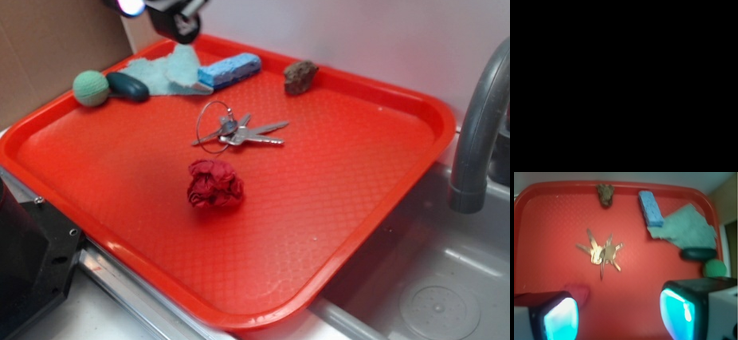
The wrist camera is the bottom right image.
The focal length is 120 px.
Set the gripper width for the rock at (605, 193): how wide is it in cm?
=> around 2.8 cm
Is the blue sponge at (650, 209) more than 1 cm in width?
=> yes
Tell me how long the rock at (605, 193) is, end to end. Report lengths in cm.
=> around 4.0 cm
